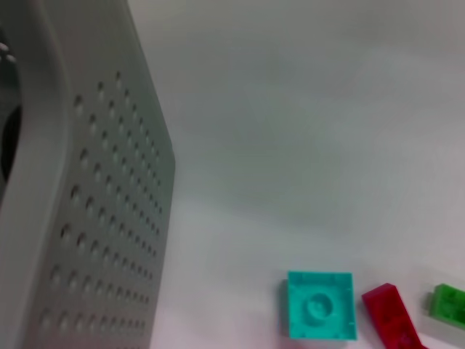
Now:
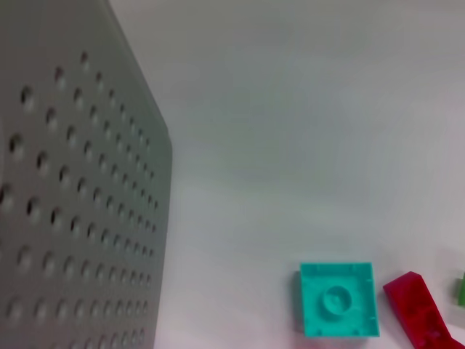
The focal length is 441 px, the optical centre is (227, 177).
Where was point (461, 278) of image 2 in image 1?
[432, 291]
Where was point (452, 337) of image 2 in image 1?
[422, 343]
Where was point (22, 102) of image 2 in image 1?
[74, 107]
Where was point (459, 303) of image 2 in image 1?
[430, 314]
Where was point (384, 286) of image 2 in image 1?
[363, 295]
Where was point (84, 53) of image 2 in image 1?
[118, 72]
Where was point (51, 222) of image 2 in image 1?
[86, 208]
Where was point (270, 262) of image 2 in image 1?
[260, 270]
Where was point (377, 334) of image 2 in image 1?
[355, 338]
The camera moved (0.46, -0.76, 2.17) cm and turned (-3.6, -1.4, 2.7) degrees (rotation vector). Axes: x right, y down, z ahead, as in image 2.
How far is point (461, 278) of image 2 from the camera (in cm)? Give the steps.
Match in image 1: (432, 291)
Lens distortion: small
Without the rotation = (432, 291) rotated by (3.6, 1.4, -2.7) degrees = (447, 253)
Disparity in y = 253 − 278 = -25 px
Pixels from centre = 253 − 177 = 76 px
Depth = (focal length × move down − pixels from centre × move ahead) / disparity = (441 × (-0.76) − 76 × 2.17) / (-25) = (-335.16 − 164.92) / (-25) = -500.08 / (-25) = 20.0 cm
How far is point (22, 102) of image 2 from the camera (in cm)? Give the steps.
Match in image 1: (74, 107)
Lens distortion: small
Without the rotation = (74, 107) rotated by (3.6, 1.4, -2.7) degrees = (81, 86)
Disparity in x = 81 − 22 = 59 px
Pixels from centre = 81 − 227 = -146 px
Depth = (focal length × move right − pixels from centre × move ahead) / disparity = (441 × 0.46 − (-146) × 2.17) / 59 = (202.86 − (-316.82)) / 59 = 519.68 / 59 = 8.8 cm
